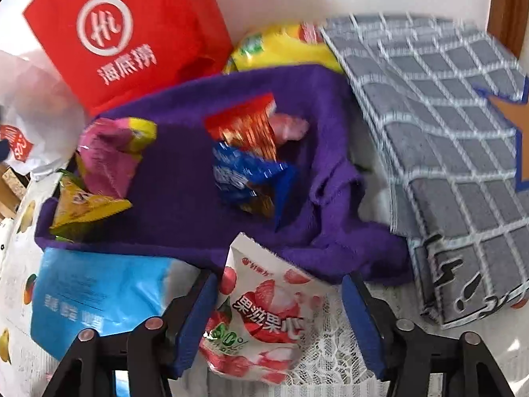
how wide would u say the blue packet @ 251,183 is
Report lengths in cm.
around 3.8 cm
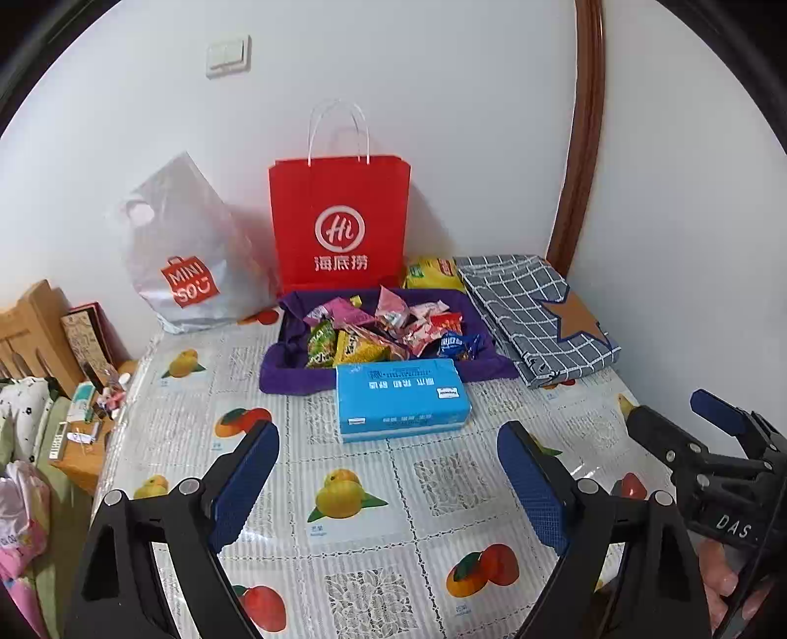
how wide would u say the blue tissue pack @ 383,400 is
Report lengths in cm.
around 9.3 cm
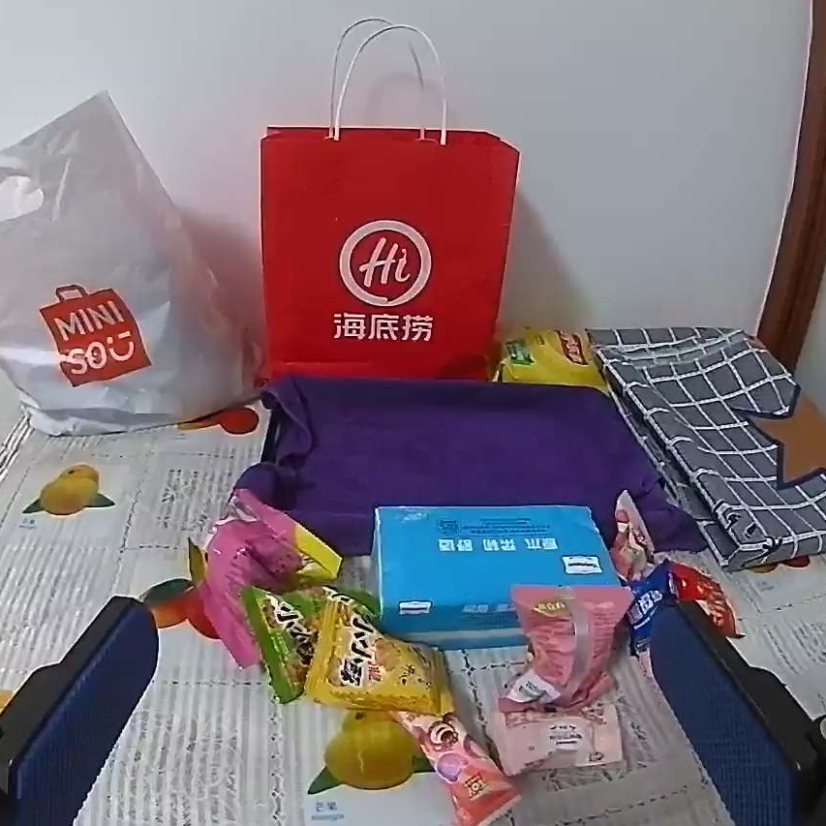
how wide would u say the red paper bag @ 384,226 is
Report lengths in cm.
around 22.6 cm
